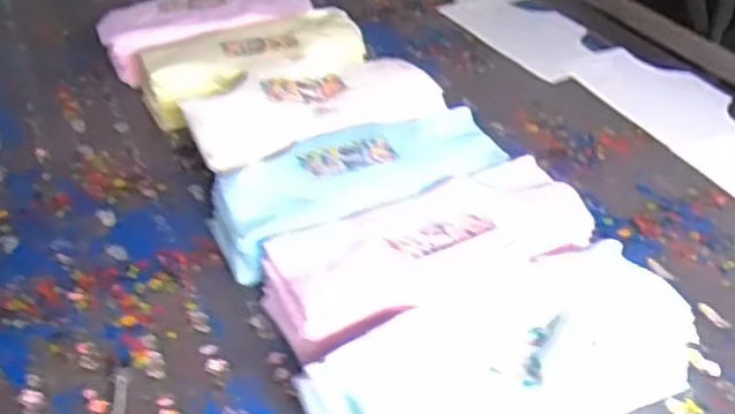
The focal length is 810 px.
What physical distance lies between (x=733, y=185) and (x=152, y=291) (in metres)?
0.62

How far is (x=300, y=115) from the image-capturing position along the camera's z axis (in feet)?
3.05

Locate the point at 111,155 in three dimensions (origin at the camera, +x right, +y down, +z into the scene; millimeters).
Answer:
(-301, -61, 973)

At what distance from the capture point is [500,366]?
597mm

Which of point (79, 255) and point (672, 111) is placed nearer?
point (79, 255)

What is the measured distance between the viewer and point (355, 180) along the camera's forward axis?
81.9cm

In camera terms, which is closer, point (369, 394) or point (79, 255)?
point (369, 394)

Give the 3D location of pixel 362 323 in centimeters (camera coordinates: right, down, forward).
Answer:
(-0.4, 9.3, 64.7)

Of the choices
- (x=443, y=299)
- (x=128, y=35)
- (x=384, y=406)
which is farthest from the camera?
(x=128, y=35)

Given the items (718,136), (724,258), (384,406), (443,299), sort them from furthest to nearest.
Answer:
(718,136) > (724,258) > (443,299) > (384,406)

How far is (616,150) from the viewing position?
0.94 meters

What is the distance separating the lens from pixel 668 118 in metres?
0.99

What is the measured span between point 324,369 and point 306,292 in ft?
0.31

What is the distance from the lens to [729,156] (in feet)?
2.99

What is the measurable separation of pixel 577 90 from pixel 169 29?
53.9 centimetres

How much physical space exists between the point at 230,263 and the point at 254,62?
32.3cm

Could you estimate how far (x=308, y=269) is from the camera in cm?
70.3

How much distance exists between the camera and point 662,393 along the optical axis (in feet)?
2.11

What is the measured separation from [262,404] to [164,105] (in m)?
0.45

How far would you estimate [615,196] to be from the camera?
0.86 metres

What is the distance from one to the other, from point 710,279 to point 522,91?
396 millimetres

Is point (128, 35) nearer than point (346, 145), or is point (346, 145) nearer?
point (346, 145)

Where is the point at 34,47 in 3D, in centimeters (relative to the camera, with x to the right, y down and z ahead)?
(-47.8, -22.8, 119.7)
